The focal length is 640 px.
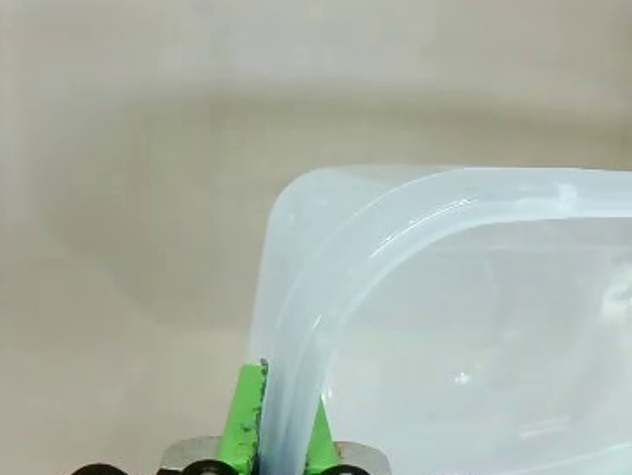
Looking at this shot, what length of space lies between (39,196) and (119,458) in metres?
0.149

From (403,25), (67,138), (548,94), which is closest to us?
(67,138)

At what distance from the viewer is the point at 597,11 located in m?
0.330

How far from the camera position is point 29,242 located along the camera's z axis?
0.895 ft

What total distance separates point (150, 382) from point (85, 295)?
58 mm

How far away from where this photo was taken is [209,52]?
27.4cm

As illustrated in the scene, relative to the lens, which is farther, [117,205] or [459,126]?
[459,126]

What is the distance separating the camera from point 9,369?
28.7cm

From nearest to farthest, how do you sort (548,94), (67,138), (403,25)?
1. (67,138)
2. (403,25)
3. (548,94)

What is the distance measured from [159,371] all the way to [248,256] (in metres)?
0.074

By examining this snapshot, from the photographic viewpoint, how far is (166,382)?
1.033 ft

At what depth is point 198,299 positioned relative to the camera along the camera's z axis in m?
0.307

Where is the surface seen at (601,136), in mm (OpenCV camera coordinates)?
(171, -60, 355)

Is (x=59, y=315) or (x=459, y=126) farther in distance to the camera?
(x=459, y=126)

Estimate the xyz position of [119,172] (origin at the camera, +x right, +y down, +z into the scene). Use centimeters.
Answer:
(-8.8, -3.0, 27.7)

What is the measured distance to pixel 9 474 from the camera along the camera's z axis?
0.993ft

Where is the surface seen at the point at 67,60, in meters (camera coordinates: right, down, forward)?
(-0.106, -0.078, 0.256)

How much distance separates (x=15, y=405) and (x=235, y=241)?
142mm

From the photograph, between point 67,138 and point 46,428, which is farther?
point 46,428

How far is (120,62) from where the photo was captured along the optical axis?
10.36 inches

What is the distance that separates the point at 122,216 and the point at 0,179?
0.059 metres

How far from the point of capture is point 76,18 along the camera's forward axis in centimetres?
25.1

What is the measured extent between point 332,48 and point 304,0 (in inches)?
1.02
